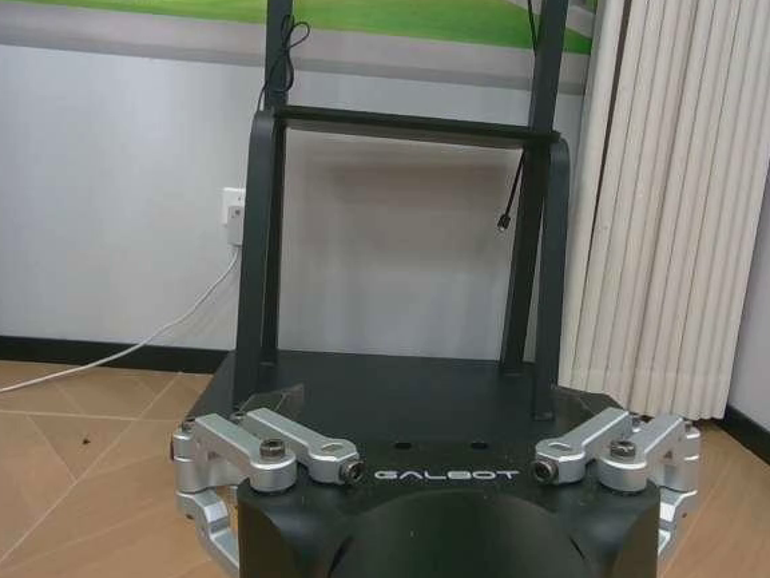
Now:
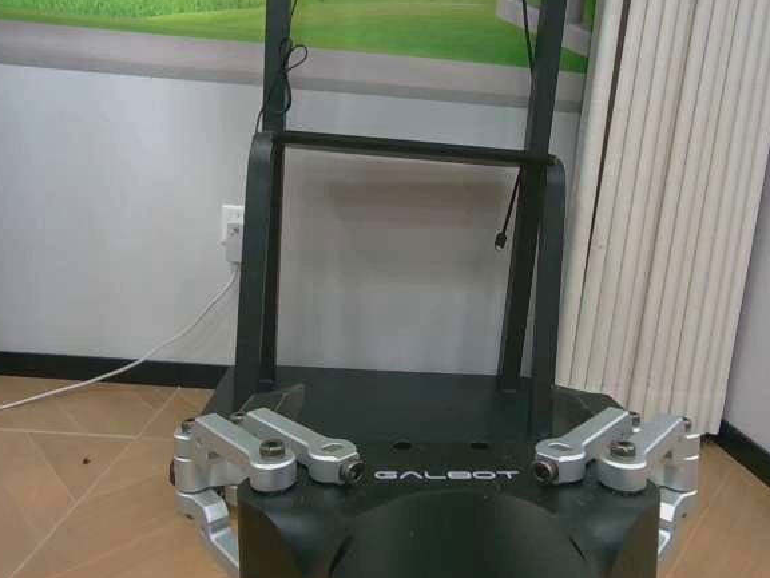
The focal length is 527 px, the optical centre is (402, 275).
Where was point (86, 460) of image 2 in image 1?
[85, 441]
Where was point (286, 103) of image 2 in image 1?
[288, 82]
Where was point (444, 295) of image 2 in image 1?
[446, 278]
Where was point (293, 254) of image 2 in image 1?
[294, 237]
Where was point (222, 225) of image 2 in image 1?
[223, 208]
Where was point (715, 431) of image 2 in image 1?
[721, 415]
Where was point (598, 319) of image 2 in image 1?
[602, 300]
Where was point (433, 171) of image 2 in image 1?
[436, 154]
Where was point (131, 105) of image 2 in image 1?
[132, 86]
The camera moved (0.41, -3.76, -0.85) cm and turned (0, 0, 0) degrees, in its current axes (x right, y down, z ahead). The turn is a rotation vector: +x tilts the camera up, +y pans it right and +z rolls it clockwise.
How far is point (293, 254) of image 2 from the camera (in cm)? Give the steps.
Match in image 1: (294, 237)
Lens distortion: small
Corrected for the turn = (294, 237) rotated by (0, 0, 0) degrees = (294, 237)
Parallax in y = 237 − 254 = -17 px
Pixels from centre = 237 − 275 = -38 px
Depth = (focal length × move down − pixels from centre × move ahead) ÷ parallax = (527 × (-3.76) − (-38) × (-0.85)) ÷ (-17) = (-1981.52 − 32.3) ÷ (-17) = -2013.82 ÷ (-17) = 118.5 cm
